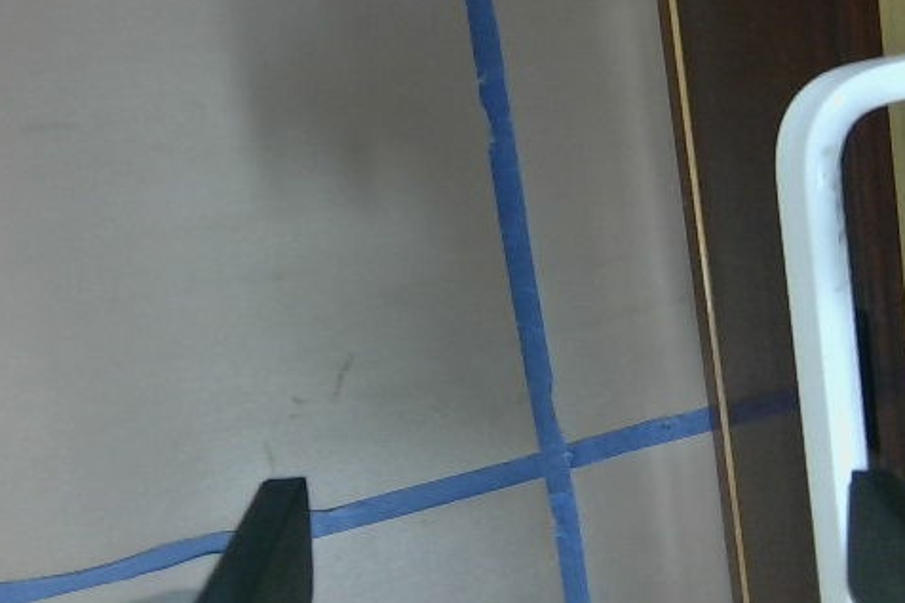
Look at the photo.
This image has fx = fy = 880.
Relative to where the jaws point in the wrist view, the white handle at <818, 120> is 6.7 centimeters up.
The side offset from the fingertips to the white handle at <818, 120> works out to 4.7 centimeters right.
